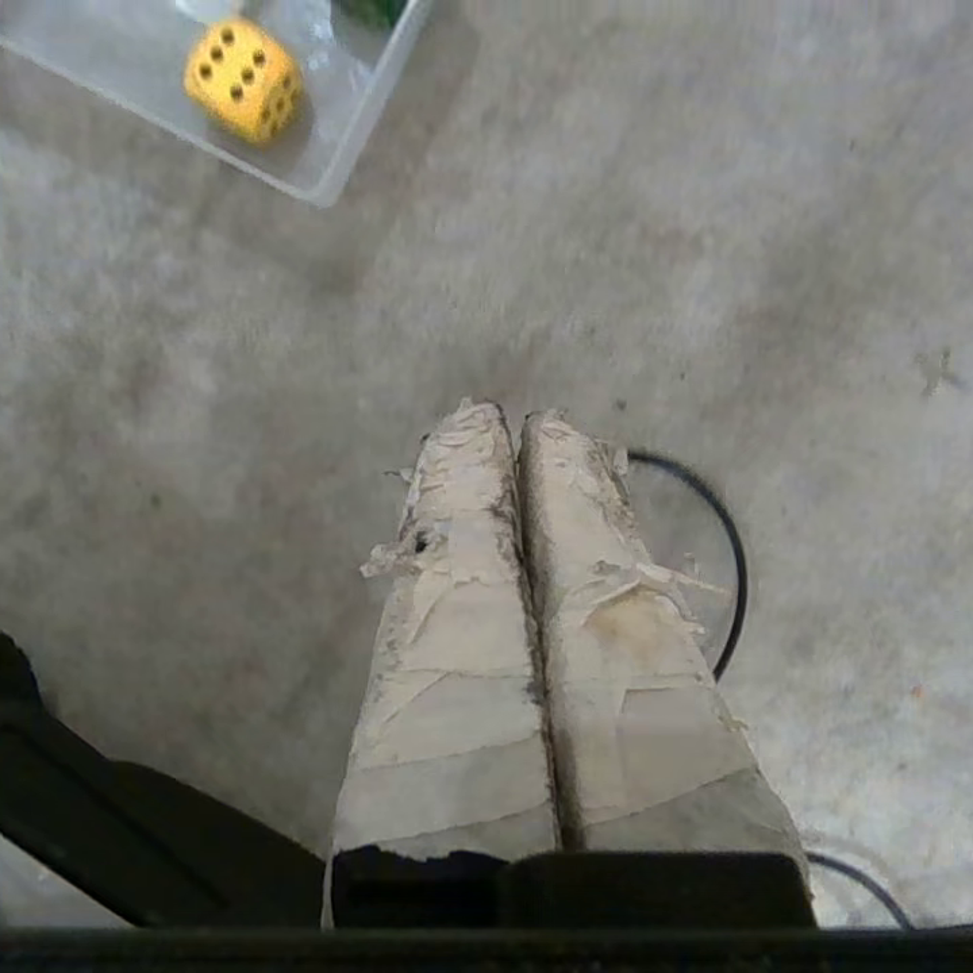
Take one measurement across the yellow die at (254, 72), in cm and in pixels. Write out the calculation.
Real span: about 5.7 cm
Endpoints: (208, 116), (283, 46)
Span in the image = sqrt((283 - 208)^2 + (116 - 46)^2) = 103 px
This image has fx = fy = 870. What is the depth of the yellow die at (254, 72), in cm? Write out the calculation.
Depth = focal length * real span / span in the image = 870 * 5.7 / 103 = 48.1 cm
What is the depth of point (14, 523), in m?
0.57
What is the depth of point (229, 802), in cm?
57.6
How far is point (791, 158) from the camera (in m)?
0.53
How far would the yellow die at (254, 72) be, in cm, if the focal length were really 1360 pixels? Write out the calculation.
Depth = focal length * real span / span in the image = 1360 * 5.7 / 103 = 75.3 cm
